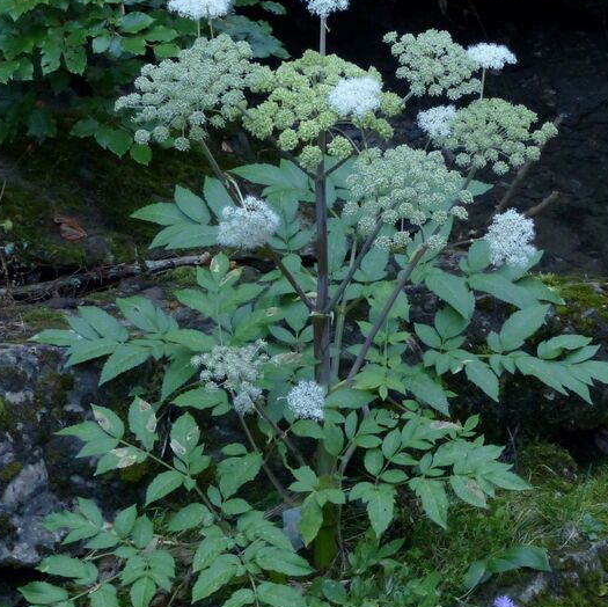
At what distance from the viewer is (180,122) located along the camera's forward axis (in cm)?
249

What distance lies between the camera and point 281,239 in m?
3.04

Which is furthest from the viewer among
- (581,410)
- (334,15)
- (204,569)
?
(334,15)

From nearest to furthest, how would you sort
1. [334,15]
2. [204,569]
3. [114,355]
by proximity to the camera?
[204,569], [114,355], [334,15]

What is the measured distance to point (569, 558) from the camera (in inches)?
118

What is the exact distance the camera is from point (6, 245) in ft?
13.3

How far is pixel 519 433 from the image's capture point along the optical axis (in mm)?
3585

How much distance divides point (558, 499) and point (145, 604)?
136cm

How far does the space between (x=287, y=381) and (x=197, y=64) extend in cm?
84

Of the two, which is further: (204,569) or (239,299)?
(239,299)

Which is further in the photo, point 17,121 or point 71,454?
point 17,121

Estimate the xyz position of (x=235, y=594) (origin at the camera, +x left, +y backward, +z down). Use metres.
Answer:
(0.15, -2.36, 0.62)

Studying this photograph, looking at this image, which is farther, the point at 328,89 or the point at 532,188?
the point at 532,188

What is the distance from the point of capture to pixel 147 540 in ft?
8.39

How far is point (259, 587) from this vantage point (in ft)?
7.89

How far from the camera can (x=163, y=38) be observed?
12.9 ft

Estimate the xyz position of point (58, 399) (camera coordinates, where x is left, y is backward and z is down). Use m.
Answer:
(0.70, -3.17, 0.27)

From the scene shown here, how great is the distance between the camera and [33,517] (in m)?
3.04

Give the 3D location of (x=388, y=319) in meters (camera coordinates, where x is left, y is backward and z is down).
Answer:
(-0.23, -2.93, 0.04)

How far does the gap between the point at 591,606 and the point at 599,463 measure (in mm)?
849

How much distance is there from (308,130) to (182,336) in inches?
26.7

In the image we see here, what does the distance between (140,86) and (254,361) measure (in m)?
0.69

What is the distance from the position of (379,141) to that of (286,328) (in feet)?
8.89
